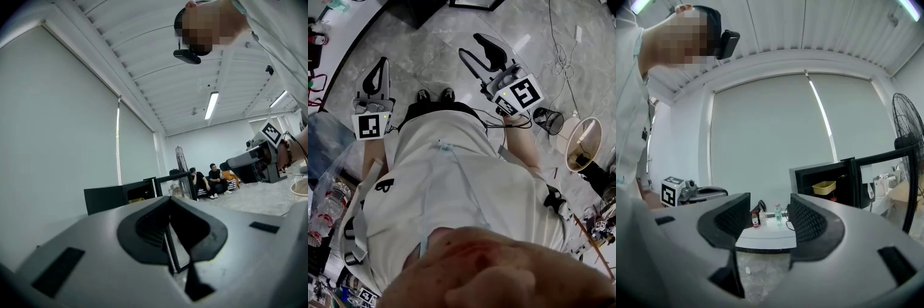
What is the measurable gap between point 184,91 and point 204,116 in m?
1.081

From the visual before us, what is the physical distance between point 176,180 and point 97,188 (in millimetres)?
632

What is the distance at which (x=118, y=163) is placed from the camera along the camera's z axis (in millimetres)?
1296

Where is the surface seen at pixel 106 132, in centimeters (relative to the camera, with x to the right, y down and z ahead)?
(-65.8, -28.9, 117.9)

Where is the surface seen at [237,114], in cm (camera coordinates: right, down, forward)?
(370.3, -185.0, 288.7)

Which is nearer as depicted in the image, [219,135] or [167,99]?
[167,99]

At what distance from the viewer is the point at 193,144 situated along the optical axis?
141.56 inches

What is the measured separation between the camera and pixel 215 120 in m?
3.276

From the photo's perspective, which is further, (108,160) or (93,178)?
(108,160)

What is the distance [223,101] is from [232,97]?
0.327 meters

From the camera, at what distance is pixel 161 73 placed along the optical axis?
1.461 meters

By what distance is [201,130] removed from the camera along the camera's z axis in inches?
140.84

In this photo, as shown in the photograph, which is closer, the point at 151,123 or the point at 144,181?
the point at 144,181

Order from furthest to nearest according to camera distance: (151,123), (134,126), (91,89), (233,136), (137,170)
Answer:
1. (233,136)
2. (151,123)
3. (134,126)
4. (137,170)
5. (91,89)

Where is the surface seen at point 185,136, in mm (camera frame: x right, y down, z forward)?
(1379, -790, 3782)

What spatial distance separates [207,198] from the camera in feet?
8.143

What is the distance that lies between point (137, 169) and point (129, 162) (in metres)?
0.236

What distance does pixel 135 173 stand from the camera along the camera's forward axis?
163.2 centimetres

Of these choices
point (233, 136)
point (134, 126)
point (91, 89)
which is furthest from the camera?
point (233, 136)

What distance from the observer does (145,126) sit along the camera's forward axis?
2633 mm

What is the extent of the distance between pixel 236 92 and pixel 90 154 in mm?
3855

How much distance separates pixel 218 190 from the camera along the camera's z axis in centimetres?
244.5

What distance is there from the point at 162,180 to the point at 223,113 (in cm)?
400.1
